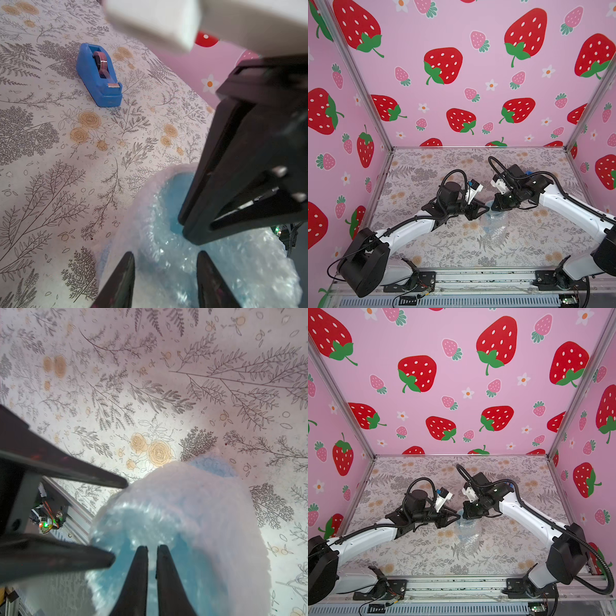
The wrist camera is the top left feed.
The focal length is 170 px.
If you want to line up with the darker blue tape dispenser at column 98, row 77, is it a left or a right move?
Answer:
left
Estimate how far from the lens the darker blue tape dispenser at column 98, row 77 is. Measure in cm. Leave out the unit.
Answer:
30.7
